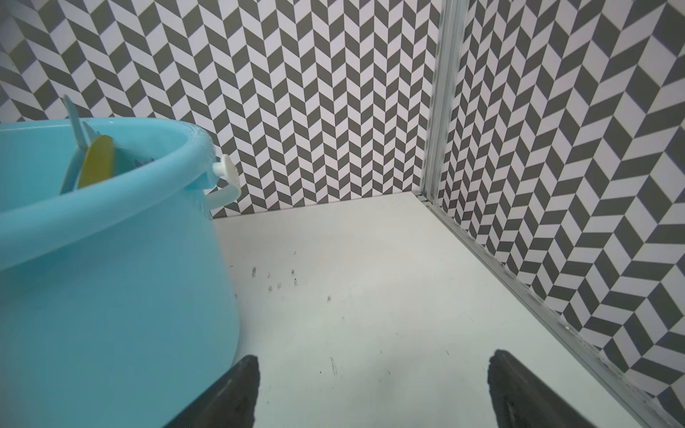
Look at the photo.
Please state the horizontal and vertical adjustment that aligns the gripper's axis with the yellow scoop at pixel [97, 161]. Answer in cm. 19.3 cm to the left, 4.9 cm up.
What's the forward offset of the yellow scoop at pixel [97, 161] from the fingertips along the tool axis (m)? Approximately 0.107 m.
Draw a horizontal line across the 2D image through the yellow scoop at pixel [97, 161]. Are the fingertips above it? No.
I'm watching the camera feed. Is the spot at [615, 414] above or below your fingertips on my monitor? Below.
